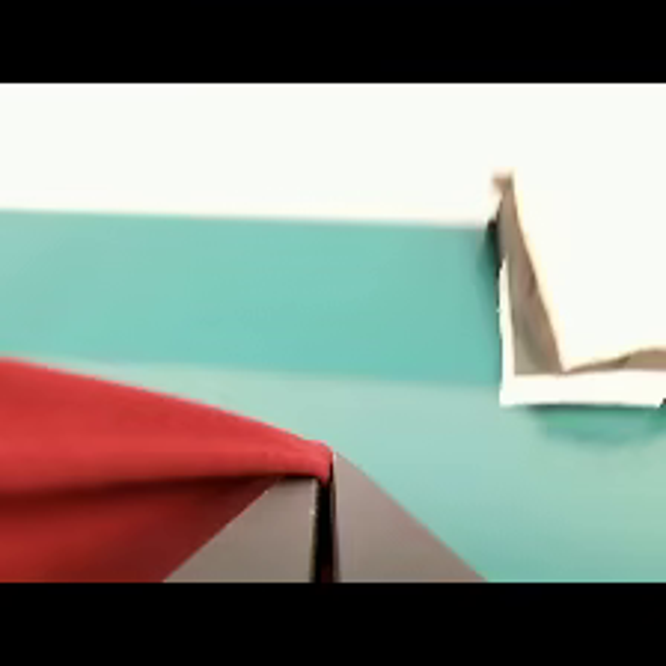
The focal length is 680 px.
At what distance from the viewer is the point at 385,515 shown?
0.131m

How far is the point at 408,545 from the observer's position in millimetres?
118

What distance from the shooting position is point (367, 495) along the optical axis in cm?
14.5

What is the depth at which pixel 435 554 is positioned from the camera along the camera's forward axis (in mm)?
115

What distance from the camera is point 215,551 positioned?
0.114 metres

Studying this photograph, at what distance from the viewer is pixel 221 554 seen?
0.113m

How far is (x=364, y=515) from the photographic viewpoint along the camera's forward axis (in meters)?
0.132

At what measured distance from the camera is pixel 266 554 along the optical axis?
113mm
